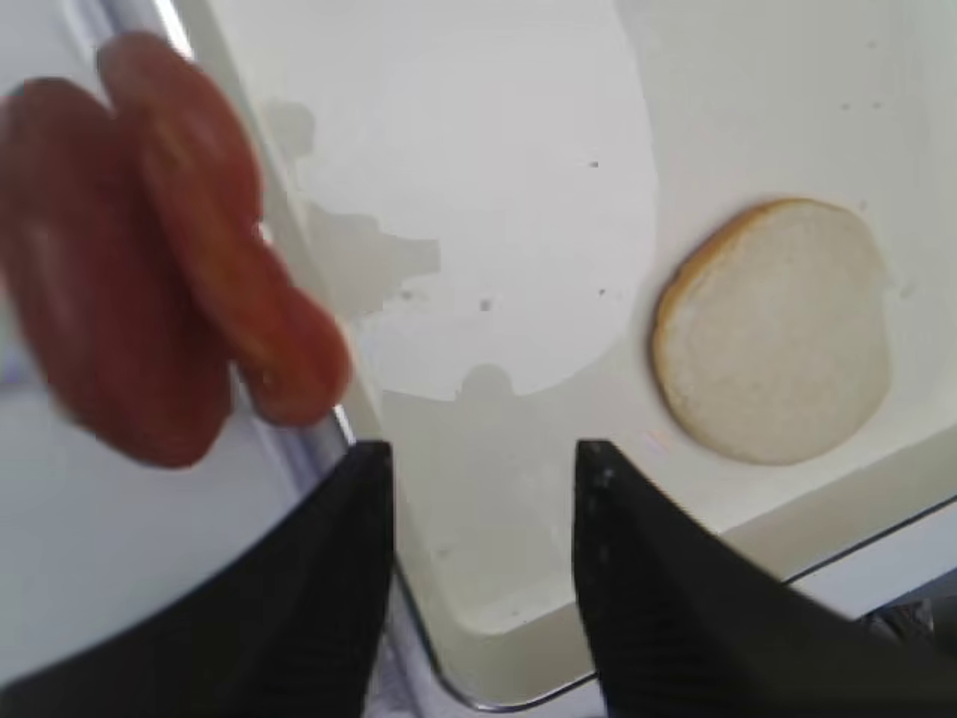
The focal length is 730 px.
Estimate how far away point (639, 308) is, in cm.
23.9
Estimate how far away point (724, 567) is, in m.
0.078
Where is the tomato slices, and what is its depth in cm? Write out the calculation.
Position in the image: (151, 269)
Opposite edges: (60, 78), (224, 423)
Size in pixels = √((224 - 60)² + (423 - 78)²) = 382 px
Actual size ≈ 8.0 cm
Distance = focal length · actual size / size in pixels = 730 · 8.0 / 382 = 15.3 cm
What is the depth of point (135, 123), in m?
0.136
